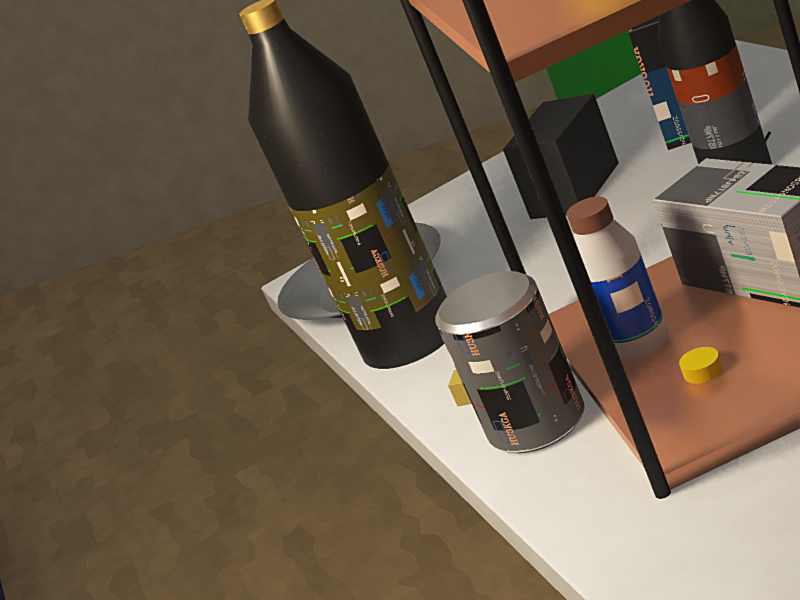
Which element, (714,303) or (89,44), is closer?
(714,303)

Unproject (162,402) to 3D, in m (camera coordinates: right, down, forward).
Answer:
(-0.558, 0.241, 3.246)

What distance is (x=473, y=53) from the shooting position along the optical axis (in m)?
0.804

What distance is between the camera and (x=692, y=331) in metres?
0.994

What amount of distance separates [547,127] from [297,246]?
252.7 cm

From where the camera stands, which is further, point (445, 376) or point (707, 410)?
point (445, 376)

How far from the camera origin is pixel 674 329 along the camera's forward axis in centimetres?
100.5

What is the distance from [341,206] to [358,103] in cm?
8.1

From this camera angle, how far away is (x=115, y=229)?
423.5 centimetres

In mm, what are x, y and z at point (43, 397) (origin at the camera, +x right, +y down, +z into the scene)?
(-916, 250, 3547)

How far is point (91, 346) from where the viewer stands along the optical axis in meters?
3.717

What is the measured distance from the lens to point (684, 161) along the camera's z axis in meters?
1.271

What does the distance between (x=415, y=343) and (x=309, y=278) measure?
0.235 m

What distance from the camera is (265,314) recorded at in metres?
3.449

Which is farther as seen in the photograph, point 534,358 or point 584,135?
point 584,135

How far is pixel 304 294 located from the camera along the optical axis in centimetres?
132.1

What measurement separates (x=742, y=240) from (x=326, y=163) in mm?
318
